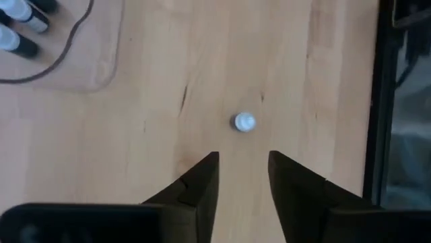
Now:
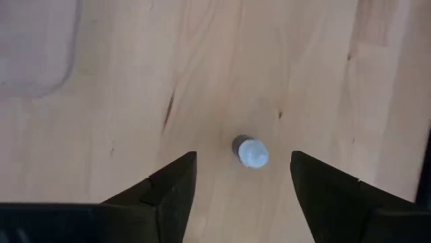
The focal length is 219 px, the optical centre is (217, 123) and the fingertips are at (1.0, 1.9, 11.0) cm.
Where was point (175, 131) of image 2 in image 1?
[189, 114]
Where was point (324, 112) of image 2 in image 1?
[293, 96]
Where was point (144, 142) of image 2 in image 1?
[167, 123]
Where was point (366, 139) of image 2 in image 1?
[324, 115]
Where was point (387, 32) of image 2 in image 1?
[332, 37]
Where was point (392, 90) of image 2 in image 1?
[340, 79]
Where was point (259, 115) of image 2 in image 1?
[248, 99]
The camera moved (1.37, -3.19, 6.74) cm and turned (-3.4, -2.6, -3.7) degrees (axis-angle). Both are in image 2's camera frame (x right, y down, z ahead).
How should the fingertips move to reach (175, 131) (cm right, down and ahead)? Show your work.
In image 1: (189, 114)
Lens distortion: small
Corrected for the turn = (189, 114) rotated by (3.4, 2.6, 3.7) degrees = (200, 100)
Disparity in y = 100 - 131 = -31 px
Pixels from centre = 100 - 123 = -23 px
Depth = (focal length * move down - pixels from centre * move ahead) / disparity = (219 * (-3.19) - (-23) * 6.74) / (-31) = (-698.61 - (-155.02)) / (-31) = -543.59 / (-31) = 17.5 cm
Right of the camera = (x - centre x) * depth / focal length = (175 - 217) * 17.5 / 219 = -3.4 cm
Down from the camera = (y - centre y) * depth / focal length = (131 - 123) * 17.5 / 219 = 0.6 cm
From the fingertips = (right, down, depth) - fingertips = (-3.4, 0.6, 17.5) - (1.0, 1.9, 11.0) = (-4.4, -1.3, 6.5) cm
Between the fingers? no
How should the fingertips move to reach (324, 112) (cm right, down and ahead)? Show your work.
In image 1: (293, 96)
Lens distortion: small
Corrected for the turn = (293, 96) rotated by (3.4, 2.6, 3.7) degrees = (307, 88)
Disparity in y = 88 - 112 = -24 px
Pixels from centre = 88 - 123 = -35 px
Depth = (focal length * move down - pixels from centre * move ahead) / disparity = (219 * (-3.19) - (-35) * 6.74) / (-24) = (-698.61 - (-235.9)) / (-24) = -462.71 / (-24) = 19.3 cm
Right of the camera = (x - centre x) * depth / focal length = (324 - 217) * 19.3 / 219 = 9.4 cm
Down from the camera = (y - centre y) * depth / focal length = (112 - 123) * 19.3 / 219 = -1.0 cm
From the fingertips = (right, down, depth) - fingertips = (9.4, -1.0, 19.3) - (1.0, 1.9, 11.0) = (8.4, -2.9, 8.3) cm
Between the fingers? no
